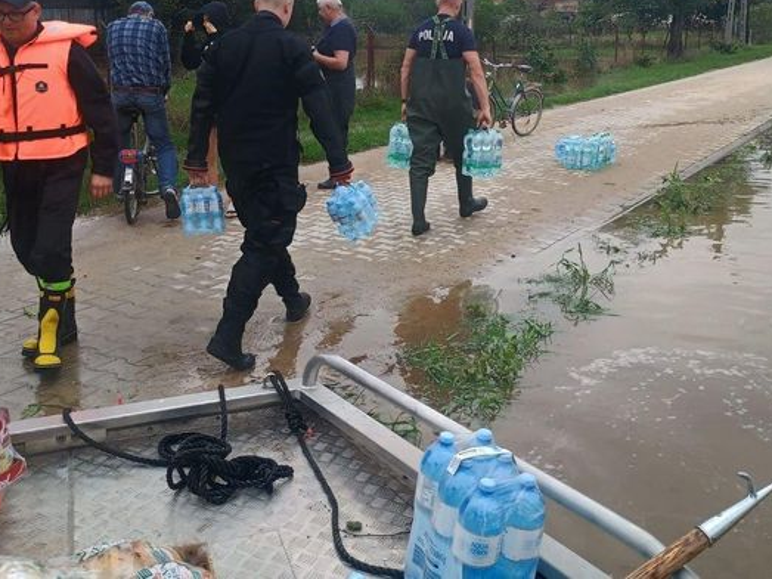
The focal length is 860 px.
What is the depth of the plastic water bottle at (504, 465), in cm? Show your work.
Edge pixels: (512, 453), (496, 481)
Physical span ≈ 8.8 cm
Span in the image = √((512 - 496)² + (481 - 453)²) = 32 px
Depth = focal length · physical span / span in the image = 860 · 8.8 / 32 = 236.5 cm
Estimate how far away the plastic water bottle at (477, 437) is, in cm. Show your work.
Edge pixels: (460, 443), (494, 440)
Physical span ≈ 9.8 cm
Span in the image = √((494 - 460)² + (443 - 440)²) = 34 px
Depth = focal length · physical span / span in the image = 860 · 9.8 / 34 = 247.9 cm
